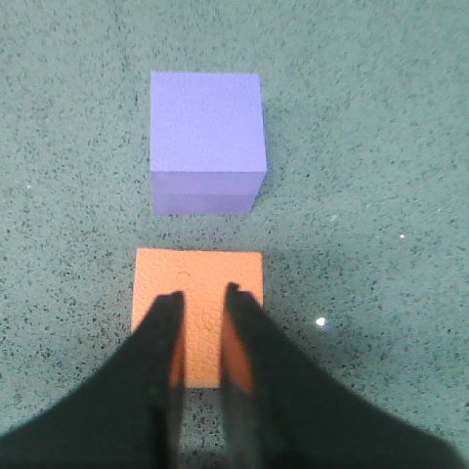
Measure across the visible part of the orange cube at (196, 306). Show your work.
Actual size ~ 6.1 cm
Opposite edges: (194, 388), (199, 250)
Size in pixels = sqrt((199 - 194)**2 + (388 - 250)**2) = 138 px
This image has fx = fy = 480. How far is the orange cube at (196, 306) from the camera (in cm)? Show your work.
Depth = focal length * actual size / size in pixels = 480 * 6.1 / 138 = 21.2 cm
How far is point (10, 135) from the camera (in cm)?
31.3
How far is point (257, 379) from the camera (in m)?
0.08
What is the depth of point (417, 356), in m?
0.28
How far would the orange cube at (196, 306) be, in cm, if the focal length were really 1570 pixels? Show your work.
Depth = focal length * actual size / size in pixels = 1570 * 6.1 / 138 = 69.4 cm
